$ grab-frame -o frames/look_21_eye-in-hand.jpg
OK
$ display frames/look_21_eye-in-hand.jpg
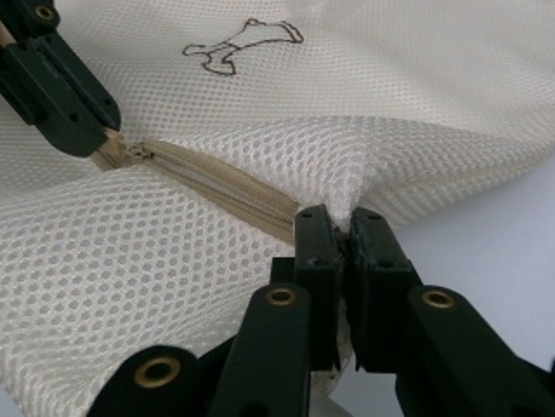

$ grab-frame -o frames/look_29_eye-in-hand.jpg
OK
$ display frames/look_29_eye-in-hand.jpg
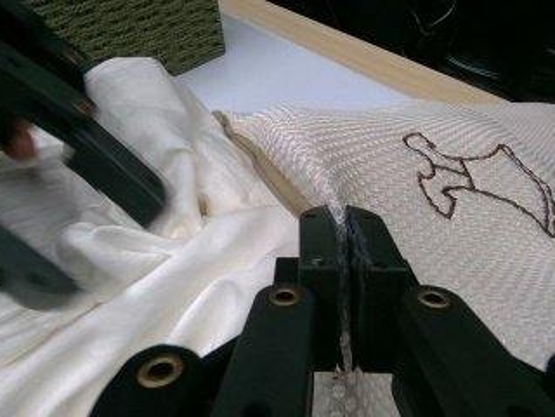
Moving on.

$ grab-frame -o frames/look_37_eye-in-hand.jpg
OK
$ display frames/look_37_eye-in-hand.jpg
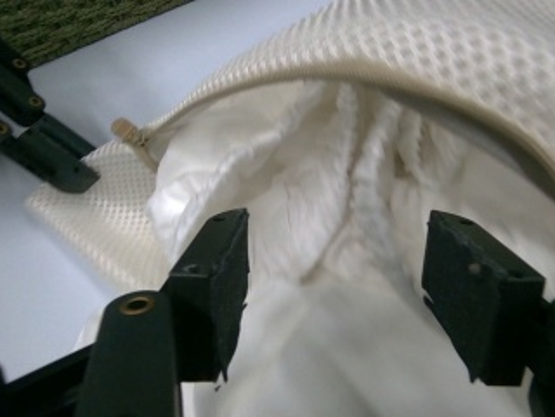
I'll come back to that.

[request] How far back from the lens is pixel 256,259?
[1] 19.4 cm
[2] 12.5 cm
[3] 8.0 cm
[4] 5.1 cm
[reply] 1
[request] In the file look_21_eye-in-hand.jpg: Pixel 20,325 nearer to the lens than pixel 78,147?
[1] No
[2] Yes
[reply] 2
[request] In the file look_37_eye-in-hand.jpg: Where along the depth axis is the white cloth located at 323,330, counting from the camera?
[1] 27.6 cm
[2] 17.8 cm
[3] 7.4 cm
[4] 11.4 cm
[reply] 2
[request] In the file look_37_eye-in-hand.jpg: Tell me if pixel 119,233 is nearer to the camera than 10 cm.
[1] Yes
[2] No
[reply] 2
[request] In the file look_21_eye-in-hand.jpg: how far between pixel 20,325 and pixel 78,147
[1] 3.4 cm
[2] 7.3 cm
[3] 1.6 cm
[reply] 2
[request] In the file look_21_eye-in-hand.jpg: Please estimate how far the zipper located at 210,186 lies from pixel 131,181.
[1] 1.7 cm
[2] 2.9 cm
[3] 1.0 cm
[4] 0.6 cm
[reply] 2
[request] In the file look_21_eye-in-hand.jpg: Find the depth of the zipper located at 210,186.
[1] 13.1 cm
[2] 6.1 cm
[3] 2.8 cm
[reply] 1
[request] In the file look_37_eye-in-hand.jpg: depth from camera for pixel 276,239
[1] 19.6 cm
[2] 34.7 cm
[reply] 1
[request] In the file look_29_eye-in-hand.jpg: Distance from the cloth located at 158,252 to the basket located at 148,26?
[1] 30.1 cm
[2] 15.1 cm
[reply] 1
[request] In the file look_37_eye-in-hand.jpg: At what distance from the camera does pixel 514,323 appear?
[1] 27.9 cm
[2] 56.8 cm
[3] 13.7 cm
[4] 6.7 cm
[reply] 4
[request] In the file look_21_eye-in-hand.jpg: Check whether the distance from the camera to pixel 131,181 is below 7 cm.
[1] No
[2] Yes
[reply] 1
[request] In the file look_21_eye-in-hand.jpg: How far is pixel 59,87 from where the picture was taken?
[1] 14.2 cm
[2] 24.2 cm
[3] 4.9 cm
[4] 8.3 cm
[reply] 1
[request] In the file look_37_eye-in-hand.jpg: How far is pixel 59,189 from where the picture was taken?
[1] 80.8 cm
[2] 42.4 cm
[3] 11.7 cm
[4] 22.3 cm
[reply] 4
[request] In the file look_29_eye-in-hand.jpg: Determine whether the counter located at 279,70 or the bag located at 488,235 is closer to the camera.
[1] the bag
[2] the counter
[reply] 1
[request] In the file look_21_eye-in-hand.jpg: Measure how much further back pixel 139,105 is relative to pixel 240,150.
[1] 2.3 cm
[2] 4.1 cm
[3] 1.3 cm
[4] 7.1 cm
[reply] 4
